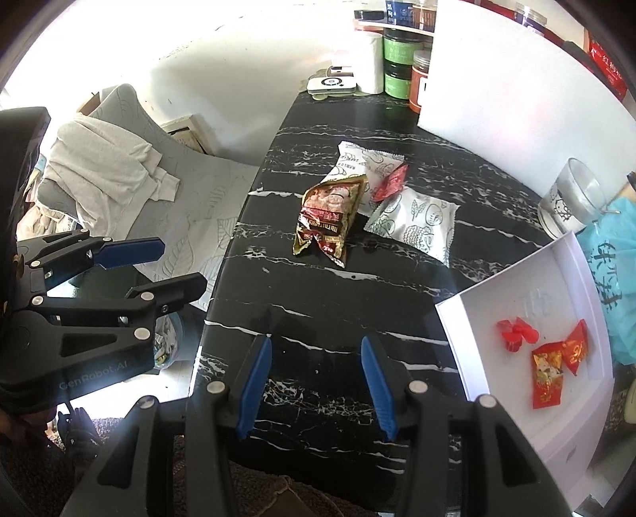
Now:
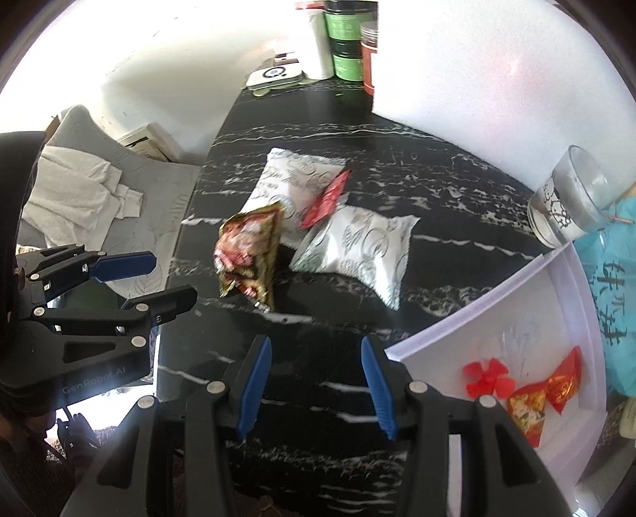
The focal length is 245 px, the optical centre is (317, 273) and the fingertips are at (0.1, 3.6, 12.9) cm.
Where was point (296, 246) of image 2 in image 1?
[368, 215]
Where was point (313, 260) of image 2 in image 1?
[384, 225]
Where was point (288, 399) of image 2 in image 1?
[352, 349]
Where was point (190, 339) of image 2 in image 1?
[255, 294]
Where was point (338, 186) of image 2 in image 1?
[400, 174]
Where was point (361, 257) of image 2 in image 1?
[424, 223]
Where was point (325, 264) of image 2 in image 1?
[393, 230]
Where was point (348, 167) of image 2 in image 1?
[405, 162]
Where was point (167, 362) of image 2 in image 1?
[222, 319]
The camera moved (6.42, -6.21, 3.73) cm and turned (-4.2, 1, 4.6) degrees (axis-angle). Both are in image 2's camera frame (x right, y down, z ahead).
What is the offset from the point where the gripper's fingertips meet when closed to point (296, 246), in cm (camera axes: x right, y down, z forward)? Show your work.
In image 1: (368, 215)
Lens distortion: small
Corrected for the turn = (368, 215) rotated by (4.2, -1, -4.6) degrees = (359, 192)
Shift in x = 359 - 296 = 63 px
Pixels from centre = 359 - 317 = 42 px
Depth = (focal length · move right - pixels from centre · move ahead) / shift = (245 · 6.42 - 42 · 3.73) / 63 = (1572.9 - 156.66) / 63 = 1416.24 / 63 = 22.5 cm
Right of the camera = (x - centre x) · depth / focal length = (296 - 317) · 22.5 / 245 = -1.9 cm
Down from the camera = (y - centre y) · depth / focal length = (246 - 273) · 22.5 / 245 = -2.5 cm
From the fingertips = (right, down, depth) - fingertips = (-1.9, -2.5, 22.5) - (0.1, 3.6, 12.9) = (-2.0, -6.1, 9.6) cm
Between the fingers? no
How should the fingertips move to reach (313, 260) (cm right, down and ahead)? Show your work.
In image 1: (384, 225)
Lens distortion: small
Corrected for the turn = (384, 225) rotated by (4.2, -1, -4.6) degrees = (376, 201)
Shift in x = 376 - 313 = 63 px
Pixels from centre = 376 - 317 = 59 px
Depth = (focal length · move right - pixels from centre · move ahead) / shift = (245 · 6.42 - 59 · 3.73) / 63 = (1572.9 - 220.07) / 63 = 1352.83 / 63 = 21.5 cm
Right of the camera = (x - centre x) · depth / focal length = (313 - 317) · 21.5 / 245 = -0.4 cm
Down from the camera = (y - centre y) · depth / focal length = (260 - 273) · 21.5 / 245 = -1.1 cm
From the fingertips = (right, down, depth) - fingertips = (-0.4, -1.1, 21.5) - (0.1, 3.6, 12.9) = (-0.5, -4.7, 8.6) cm
Between the fingers? no
